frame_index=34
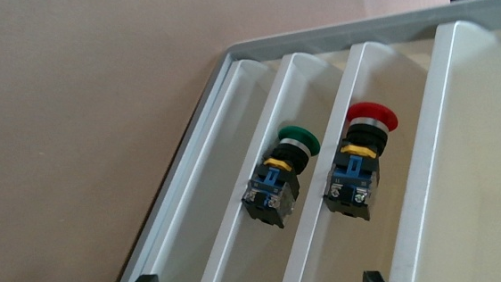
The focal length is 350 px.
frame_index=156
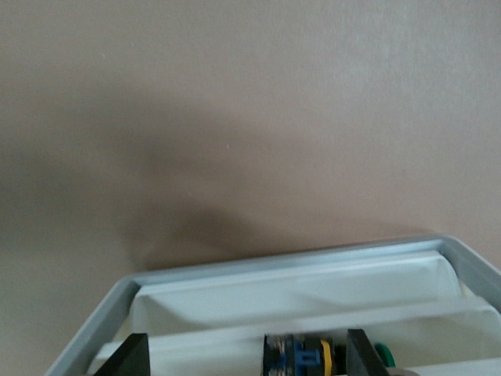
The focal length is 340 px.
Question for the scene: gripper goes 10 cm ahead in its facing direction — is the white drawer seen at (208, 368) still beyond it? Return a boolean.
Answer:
false
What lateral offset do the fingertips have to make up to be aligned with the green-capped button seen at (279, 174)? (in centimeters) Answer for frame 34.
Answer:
right by 0.6
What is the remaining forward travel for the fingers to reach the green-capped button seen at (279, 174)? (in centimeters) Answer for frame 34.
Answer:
9.9
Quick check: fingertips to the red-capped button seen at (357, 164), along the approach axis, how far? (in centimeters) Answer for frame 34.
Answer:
6.1
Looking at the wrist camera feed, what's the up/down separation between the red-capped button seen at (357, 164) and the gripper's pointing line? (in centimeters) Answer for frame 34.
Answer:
up by 4.8
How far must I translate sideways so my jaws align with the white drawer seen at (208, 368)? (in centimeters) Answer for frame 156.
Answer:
left by 3.0
